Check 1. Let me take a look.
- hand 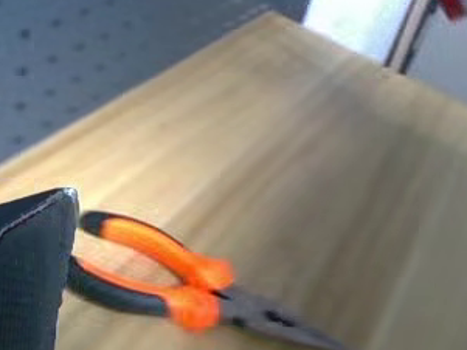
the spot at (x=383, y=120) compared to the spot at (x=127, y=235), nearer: the spot at (x=127, y=235)
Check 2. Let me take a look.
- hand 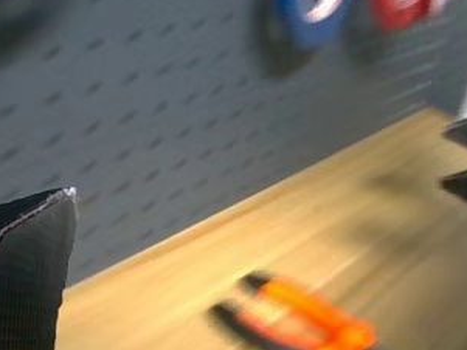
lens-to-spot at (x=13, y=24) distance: 25.9 centimeters
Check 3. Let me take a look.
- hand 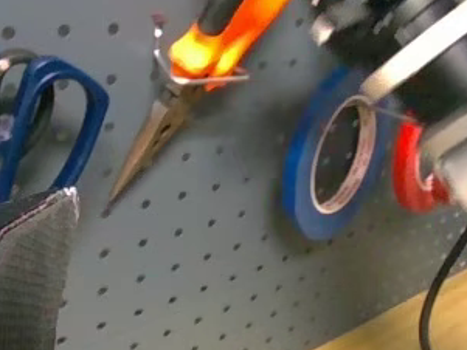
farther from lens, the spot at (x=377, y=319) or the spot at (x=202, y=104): the spot at (x=377, y=319)
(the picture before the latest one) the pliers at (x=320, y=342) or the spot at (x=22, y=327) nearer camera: the spot at (x=22, y=327)
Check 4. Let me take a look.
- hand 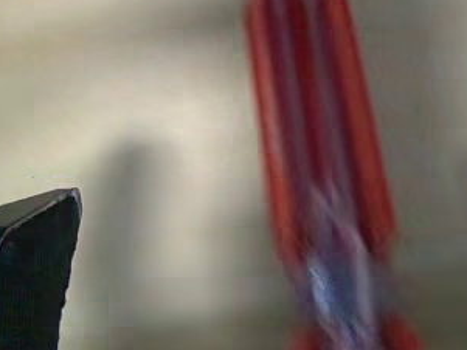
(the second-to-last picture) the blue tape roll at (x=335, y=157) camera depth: 41.7 centimeters
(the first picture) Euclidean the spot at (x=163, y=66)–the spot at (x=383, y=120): 19.9 centimeters
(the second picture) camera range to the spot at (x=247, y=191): 48.4 centimeters
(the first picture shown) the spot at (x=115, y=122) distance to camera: 43.0 centimeters
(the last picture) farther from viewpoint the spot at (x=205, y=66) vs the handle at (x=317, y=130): the spot at (x=205, y=66)
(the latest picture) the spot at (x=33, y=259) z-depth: 8.1 centimeters
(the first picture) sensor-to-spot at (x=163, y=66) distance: 49.0 centimeters
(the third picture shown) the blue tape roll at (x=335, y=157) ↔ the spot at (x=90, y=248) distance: 18.2 centimeters
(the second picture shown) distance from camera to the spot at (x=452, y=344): 39.3 centimeters
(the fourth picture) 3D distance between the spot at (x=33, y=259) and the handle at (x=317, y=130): 5.6 centimeters
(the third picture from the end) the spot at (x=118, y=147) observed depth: 35.2 centimeters
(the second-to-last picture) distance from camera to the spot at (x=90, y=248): 31.8 centimeters
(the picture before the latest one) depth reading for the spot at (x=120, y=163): 30.6 centimeters
